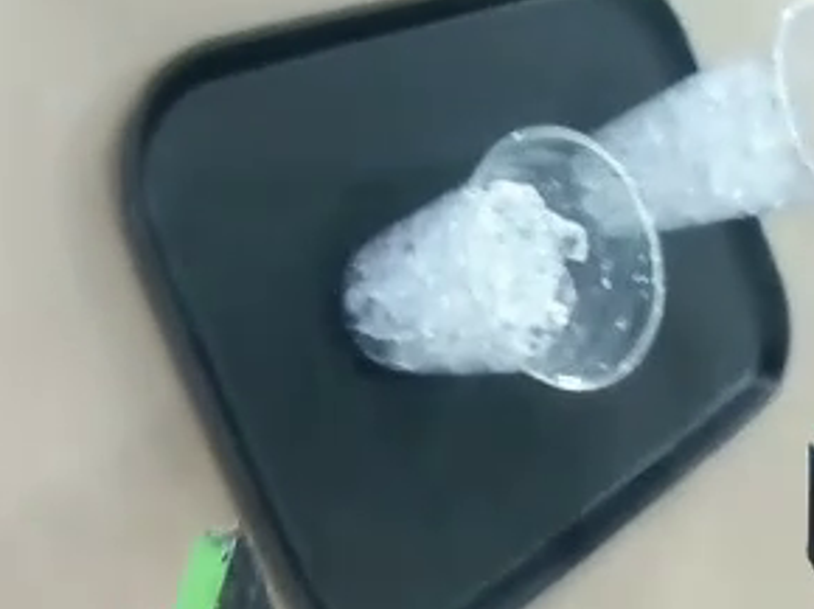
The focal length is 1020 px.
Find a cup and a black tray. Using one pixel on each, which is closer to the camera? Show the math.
Cup: at (526, 273), depth ≈ 36.8 cm
Black tray: at (414, 506), depth ≈ 40.6 cm
Compare the depths: 36.8 < 40.6
Closer: cup
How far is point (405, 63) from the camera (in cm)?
45.9
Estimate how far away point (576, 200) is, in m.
0.379
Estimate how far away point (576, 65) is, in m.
0.525
